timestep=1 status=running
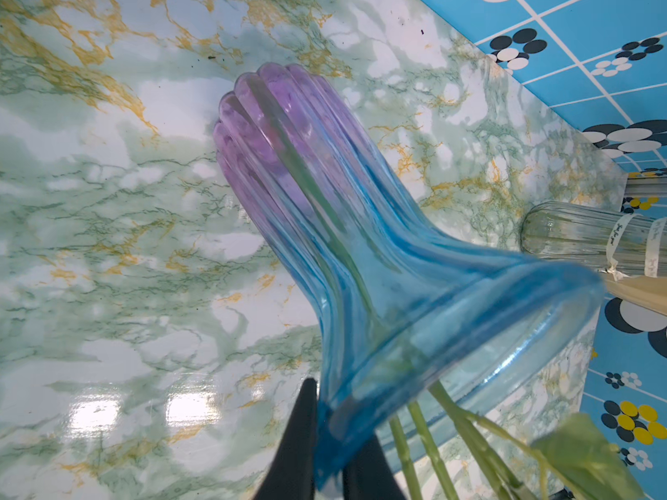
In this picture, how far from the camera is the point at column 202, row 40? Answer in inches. About 8.4 inches
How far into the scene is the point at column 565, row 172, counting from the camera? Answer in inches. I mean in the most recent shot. About 20.6 inches
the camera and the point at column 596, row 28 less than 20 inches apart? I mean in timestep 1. Yes
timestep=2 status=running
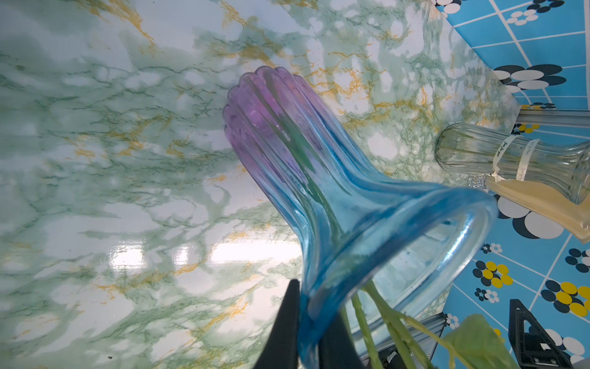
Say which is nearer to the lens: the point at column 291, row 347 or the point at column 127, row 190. The point at column 291, row 347
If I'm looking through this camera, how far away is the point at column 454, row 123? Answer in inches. About 18.5 inches
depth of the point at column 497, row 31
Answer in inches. About 14.9 inches
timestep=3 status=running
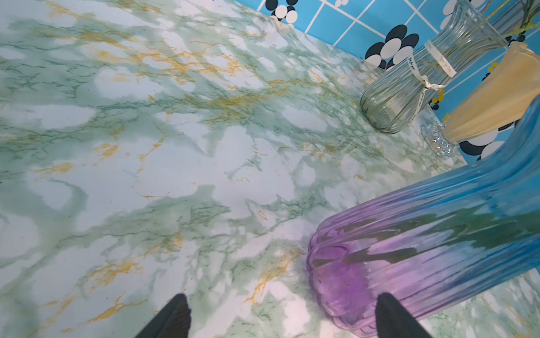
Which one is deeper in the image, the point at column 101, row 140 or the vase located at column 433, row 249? The point at column 101, row 140
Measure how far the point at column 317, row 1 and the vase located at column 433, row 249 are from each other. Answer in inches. About 19.6 inches
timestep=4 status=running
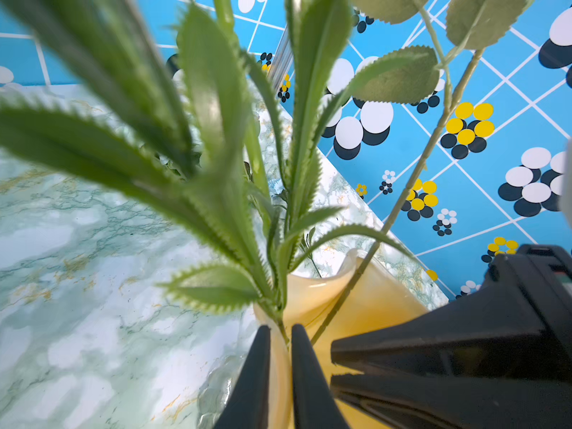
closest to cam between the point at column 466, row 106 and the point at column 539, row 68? The point at column 539, row 68
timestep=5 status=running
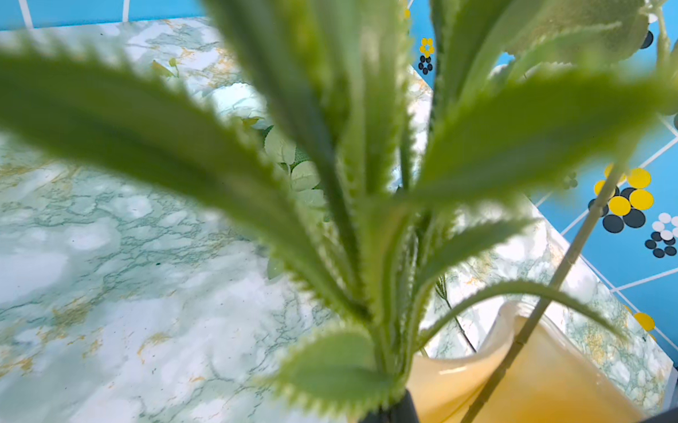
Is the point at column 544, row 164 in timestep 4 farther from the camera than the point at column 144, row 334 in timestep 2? Yes
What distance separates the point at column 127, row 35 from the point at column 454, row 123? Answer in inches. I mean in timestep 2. About 22.7 inches
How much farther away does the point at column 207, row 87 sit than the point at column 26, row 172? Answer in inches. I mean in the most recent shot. About 4.5 inches
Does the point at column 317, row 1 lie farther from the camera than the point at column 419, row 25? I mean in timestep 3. No
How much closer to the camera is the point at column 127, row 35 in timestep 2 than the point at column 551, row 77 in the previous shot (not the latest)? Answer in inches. 7.9 inches
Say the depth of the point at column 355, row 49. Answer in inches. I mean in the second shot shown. About 12.1 inches
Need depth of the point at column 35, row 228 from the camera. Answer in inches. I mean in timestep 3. About 6.6 inches
